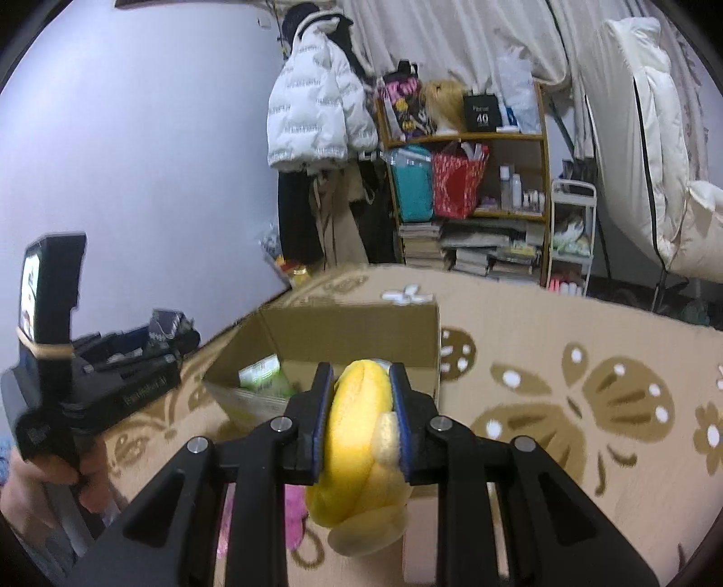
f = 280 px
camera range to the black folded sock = Not in frame.
